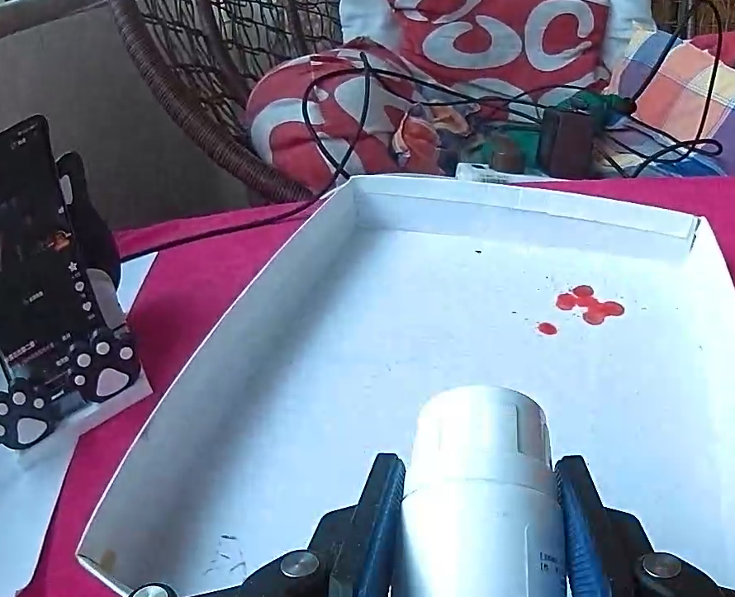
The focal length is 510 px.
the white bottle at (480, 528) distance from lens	8 cm
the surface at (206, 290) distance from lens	34 cm
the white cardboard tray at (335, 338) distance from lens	28 cm
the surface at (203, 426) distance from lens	23 cm
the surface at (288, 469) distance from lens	22 cm
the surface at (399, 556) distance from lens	9 cm
